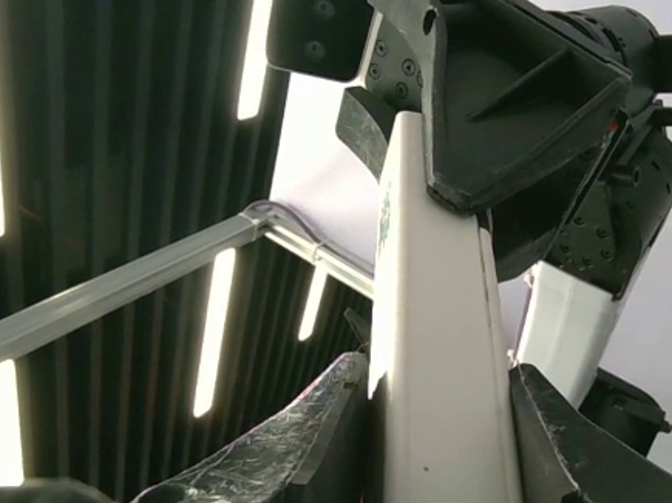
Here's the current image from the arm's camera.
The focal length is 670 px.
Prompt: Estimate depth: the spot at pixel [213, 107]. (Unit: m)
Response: 2.765 m

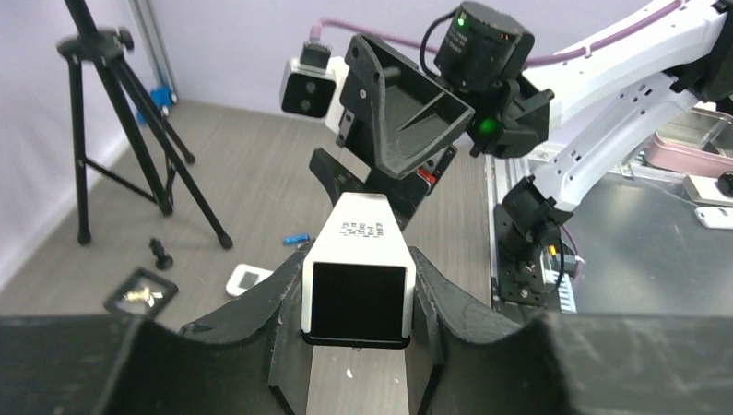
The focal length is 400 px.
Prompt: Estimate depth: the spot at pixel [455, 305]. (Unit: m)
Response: 0.088 m

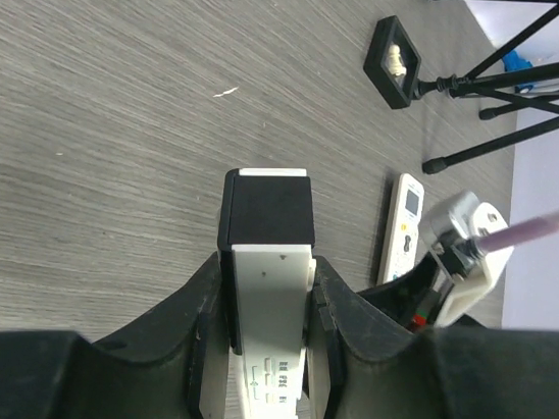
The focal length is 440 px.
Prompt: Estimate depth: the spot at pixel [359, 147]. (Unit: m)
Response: 0.440 m

